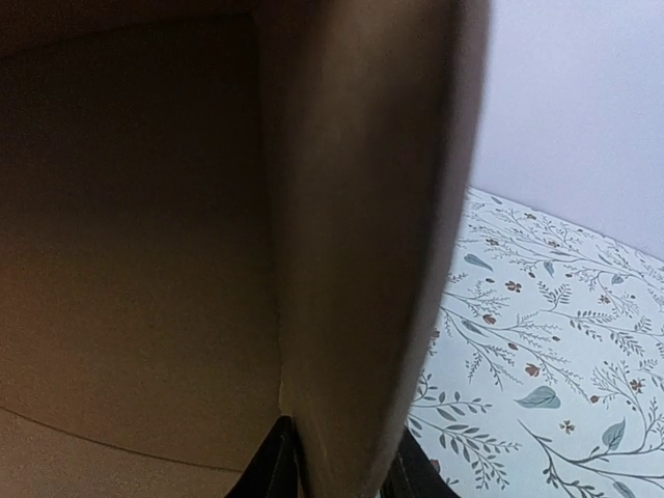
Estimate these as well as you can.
In camera coordinates, the spot at pixel (627, 177) has a depth of 14.2 inches.
Between the spot at pixel (607, 308) and the spot at pixel (538, 125), the one closer to the camera is the spot at pixel (607, 308).
From where the picture was taken, the spot at pixel (595, 324) is about 9.7 inches away.
